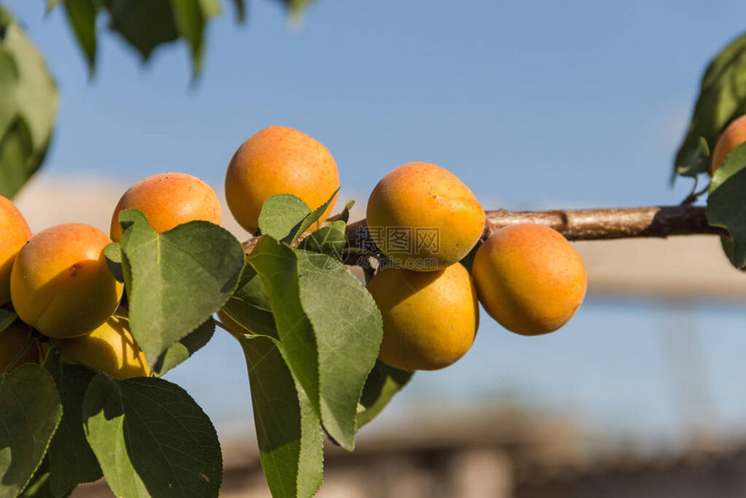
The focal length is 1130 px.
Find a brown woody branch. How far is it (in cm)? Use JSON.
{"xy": [581, 225], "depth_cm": 51.6}
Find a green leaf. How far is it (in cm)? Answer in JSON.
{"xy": [322, 330], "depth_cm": 37.0}
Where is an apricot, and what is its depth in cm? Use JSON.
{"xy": [529, 278], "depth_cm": 45.8}
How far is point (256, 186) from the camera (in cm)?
46.9
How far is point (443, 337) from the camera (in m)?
0.455
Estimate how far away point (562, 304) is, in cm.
46.6
